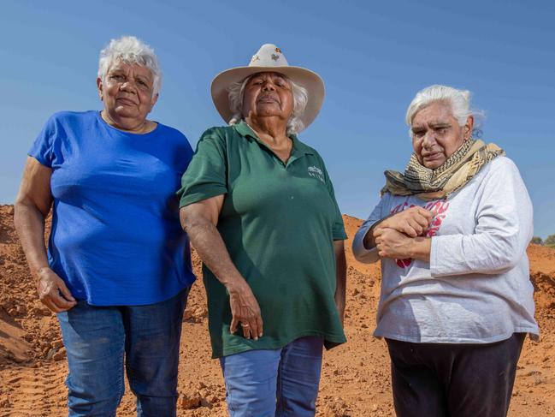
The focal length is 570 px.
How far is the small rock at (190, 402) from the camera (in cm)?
503.1
